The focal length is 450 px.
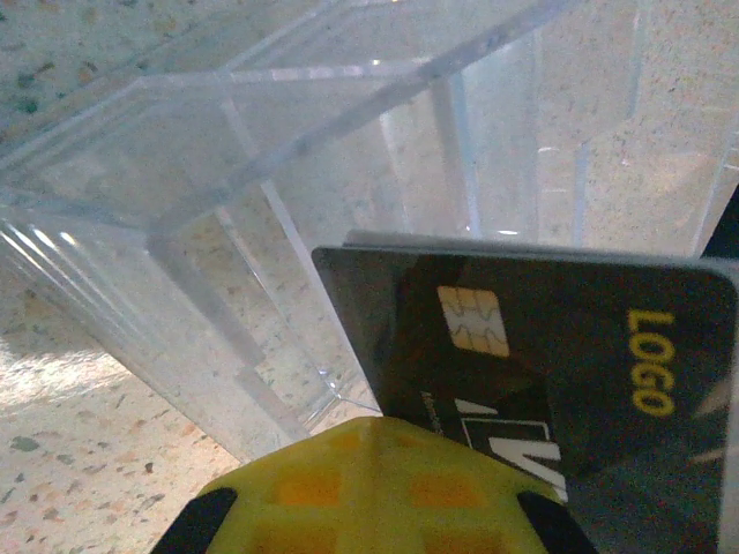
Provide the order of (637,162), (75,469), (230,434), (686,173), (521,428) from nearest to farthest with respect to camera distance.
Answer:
(521,428) → (75,469) → (230,434) → (637,162) → (686,173)

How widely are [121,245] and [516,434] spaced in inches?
2.81

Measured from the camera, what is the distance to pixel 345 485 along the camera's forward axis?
0.064 meters

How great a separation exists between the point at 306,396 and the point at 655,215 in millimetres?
266

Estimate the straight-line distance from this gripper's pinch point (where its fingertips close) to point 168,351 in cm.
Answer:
4.9

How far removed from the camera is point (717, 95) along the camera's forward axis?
26.6cm

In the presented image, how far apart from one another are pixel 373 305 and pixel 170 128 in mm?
46

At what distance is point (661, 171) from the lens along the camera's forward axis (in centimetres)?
25.9

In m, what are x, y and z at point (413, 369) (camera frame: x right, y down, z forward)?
(0.007, 0.014, 0.069)

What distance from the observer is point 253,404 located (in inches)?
4.84

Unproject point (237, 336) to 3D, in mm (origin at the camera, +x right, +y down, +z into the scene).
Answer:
(-32, 15, 110)

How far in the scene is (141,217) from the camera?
0.257 ft

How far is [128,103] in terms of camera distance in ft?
0.243

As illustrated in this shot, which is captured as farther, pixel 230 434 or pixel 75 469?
pixel 230 434

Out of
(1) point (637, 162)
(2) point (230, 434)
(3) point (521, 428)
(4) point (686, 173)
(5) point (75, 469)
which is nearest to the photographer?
(3) point (521, 428)

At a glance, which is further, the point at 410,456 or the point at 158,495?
the point at 158,495

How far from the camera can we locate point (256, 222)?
100 mm

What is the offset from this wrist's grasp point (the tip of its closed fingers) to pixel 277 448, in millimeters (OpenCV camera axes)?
(-29, 19, 45)

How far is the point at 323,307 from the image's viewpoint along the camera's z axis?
125 mm

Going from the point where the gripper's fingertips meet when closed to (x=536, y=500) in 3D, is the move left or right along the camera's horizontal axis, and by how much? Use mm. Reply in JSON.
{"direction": "right", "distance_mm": 21}

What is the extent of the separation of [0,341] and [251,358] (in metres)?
0.052

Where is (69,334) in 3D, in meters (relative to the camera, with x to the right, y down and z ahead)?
(-0.056, 0.011, 0.084)

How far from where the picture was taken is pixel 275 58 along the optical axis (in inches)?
3.40

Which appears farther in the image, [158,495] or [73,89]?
[158,495]

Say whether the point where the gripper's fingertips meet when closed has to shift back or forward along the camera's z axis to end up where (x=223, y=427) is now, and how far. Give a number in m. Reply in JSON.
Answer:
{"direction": "forward", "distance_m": 0.026}

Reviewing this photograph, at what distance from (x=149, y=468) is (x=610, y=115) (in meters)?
0.209

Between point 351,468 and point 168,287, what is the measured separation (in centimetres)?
5.1
